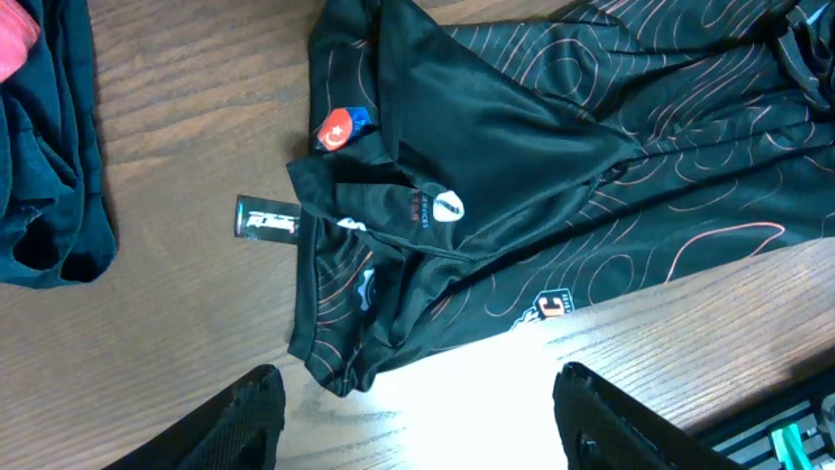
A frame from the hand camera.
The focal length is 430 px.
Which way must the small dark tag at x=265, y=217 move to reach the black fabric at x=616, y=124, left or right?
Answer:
right
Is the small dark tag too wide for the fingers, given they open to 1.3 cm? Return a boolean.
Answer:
True
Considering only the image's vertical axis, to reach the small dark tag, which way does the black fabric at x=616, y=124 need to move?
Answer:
down
